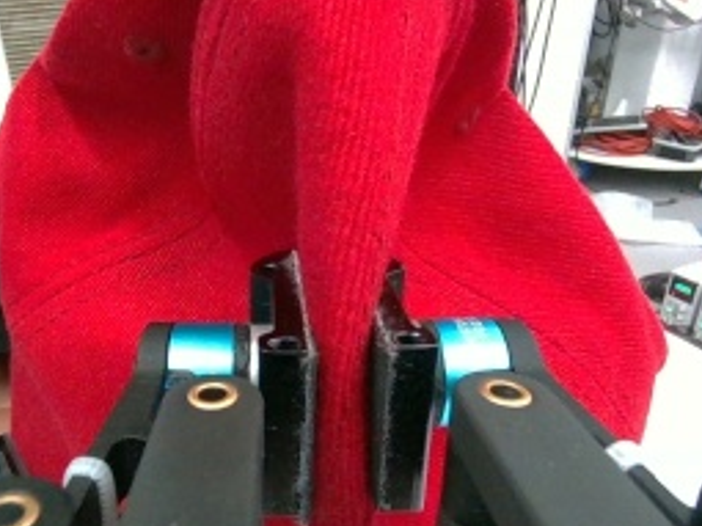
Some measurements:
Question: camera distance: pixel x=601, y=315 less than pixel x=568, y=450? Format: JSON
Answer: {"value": false}

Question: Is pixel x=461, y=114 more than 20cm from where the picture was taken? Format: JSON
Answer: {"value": false}

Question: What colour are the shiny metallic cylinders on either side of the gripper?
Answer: They are bright blue.

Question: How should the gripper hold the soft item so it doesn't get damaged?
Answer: Grip gently and avoid yanking.

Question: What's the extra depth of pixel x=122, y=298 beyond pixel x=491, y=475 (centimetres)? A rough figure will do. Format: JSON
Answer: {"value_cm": 6}

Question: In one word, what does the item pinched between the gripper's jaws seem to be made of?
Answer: Fabric

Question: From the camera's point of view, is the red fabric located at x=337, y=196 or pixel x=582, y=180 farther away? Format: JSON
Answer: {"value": "pixel x=582, y=180"}

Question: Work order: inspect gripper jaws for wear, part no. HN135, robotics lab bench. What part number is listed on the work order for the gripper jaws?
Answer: The part number listed is HN135.

